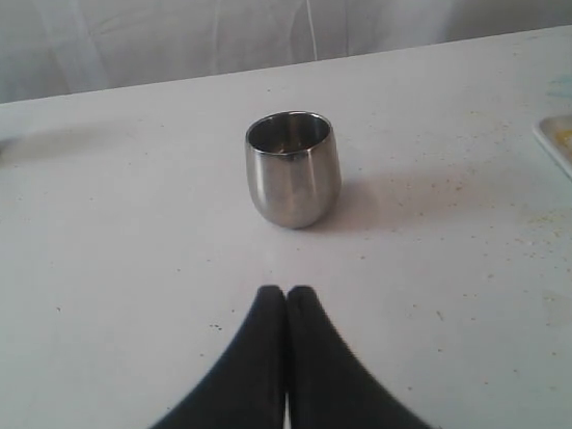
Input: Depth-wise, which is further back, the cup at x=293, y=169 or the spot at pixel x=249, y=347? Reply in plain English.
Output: Looking at the cup at x=293, y=169 and the spot at pixel x=249, y=347, the one further back is the cup at x=293, y=169.
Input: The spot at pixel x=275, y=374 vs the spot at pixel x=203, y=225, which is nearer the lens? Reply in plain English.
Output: Comparing the spot at pixel x=275, y=374 and the spot at pixel x=203, y=225, the smaller distance from the camera belongs to the spot at pixel x=275, y=374.
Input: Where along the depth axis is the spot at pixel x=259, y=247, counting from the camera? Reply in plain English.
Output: The distance from the camera to the spot at pixel x=259, y=247 is 0.388 m.
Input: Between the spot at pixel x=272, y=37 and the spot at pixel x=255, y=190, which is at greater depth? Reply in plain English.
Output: Of the two, the spot at pixel x=272, y=37 and the spot at pixel x=255, y=190, the farther is the spot at pixel x=272, y=37.
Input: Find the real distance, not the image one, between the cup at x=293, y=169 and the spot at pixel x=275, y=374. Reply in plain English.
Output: The direct distance between the cup at x=293, y=169 and the spot at pixel x=275, y=374 works out to 0.284 m.
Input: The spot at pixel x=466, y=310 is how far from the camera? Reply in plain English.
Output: Measured from the camera, the spot at pixel x=466, y=310 is 0.320 m away.
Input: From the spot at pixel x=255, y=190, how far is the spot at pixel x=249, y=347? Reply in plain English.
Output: From the spot at pixel x=255, y=190 to the spot at pixel x=249, y=347 it is 0.300 m.
